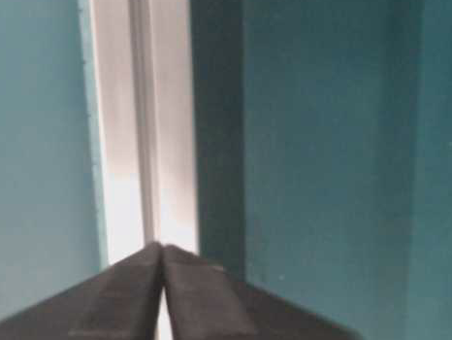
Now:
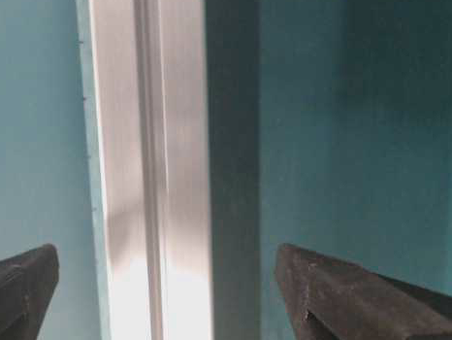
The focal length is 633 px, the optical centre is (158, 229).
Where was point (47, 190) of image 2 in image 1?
[50, 145]
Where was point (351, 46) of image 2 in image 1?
[323, 10]
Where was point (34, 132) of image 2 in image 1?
[38, 92]
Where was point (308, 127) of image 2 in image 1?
[286, 85]
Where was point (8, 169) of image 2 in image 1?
[15, 126]
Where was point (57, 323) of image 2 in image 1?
[62, 267]
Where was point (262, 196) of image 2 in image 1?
[245, 149]
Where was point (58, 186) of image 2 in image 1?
[61, 141]
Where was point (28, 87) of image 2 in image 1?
[33, 51]
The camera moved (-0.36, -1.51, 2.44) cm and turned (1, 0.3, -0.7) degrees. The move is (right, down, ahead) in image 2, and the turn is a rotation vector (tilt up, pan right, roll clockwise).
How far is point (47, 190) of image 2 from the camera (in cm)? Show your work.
Match in image 1: (50, 145)
Lens distortion: small
Corrected for the turn = (50, 145) rotated by (-1, -0.3, 0.7) degrees = (48, 155)
Parallax in y = 155 - 190 = -35 px
Pixels from centre = 155 - 229 = -74 px
Depth = (focal length · move down - pixels from centre · move ahead) / parallax = (633 · (-1.51) - (-74) · 2.44) / (-35) = (-955.83 - (-180.56)) / (-35) = -775.27 / (-35) = 22.2 cm
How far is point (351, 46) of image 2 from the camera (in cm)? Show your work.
Match in image 1: (323, 10)
Lens distortion: small
Corrected for the turn = (323, 10) rotated by (-1, -0.3, 0.7) degrees = (321, 25)
Parallax in x = 321 - 351 = -30 px
Pixels from centre = 321 - 158 = 163 px
Depth = (focal length · move right - pixels from centre · move ahead) / parallax = (633 · (-0.36) - 163 · 2.44) / (-30) = (-227.88 - 397.72) / (-30) = -625.6 / (-30) = 20.9 cm
